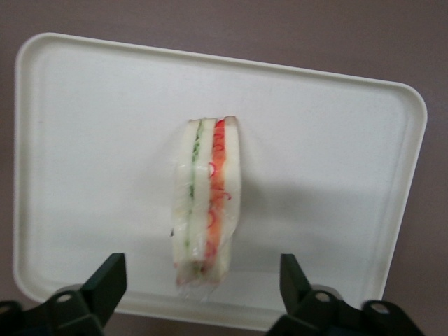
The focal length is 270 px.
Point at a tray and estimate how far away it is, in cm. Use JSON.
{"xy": [84, 126], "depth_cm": 26.3}
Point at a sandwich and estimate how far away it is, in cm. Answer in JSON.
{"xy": [208, 200], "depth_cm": 20.4}
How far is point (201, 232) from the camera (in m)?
0.198
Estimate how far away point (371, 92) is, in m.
0.256
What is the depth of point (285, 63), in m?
0.253
